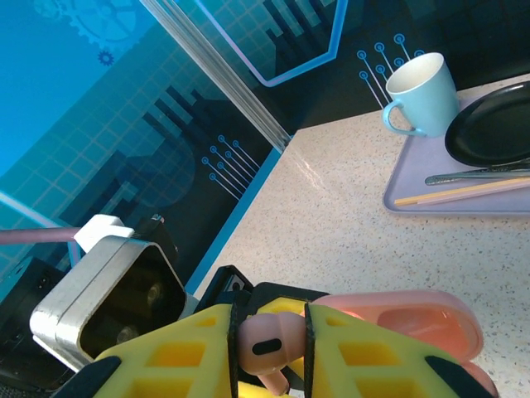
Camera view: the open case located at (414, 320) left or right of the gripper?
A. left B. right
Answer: B.
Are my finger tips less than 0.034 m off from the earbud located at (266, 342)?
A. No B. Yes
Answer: B.
